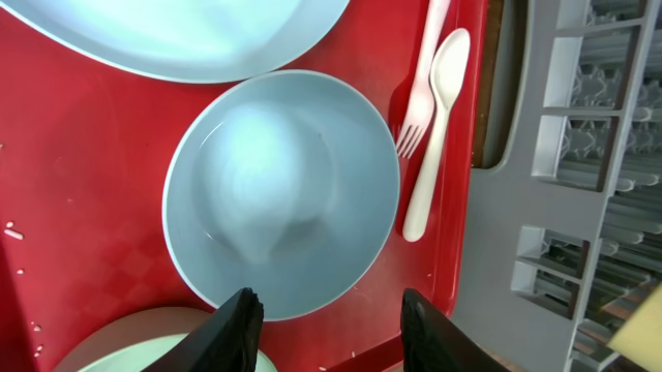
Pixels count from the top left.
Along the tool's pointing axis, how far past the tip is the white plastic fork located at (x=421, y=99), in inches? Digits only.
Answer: 6.4
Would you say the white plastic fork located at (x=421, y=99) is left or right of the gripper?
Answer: right
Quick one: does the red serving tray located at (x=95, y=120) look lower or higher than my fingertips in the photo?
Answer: higher
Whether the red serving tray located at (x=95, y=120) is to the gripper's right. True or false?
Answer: false
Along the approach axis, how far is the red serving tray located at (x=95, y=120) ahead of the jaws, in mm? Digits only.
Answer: 75
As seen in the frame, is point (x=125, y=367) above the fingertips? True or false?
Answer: false
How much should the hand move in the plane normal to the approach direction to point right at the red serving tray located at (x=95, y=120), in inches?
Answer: left by 4.1, up by 1.3
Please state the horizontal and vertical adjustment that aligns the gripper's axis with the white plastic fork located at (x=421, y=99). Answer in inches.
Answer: right by 2.5, up by 1.0
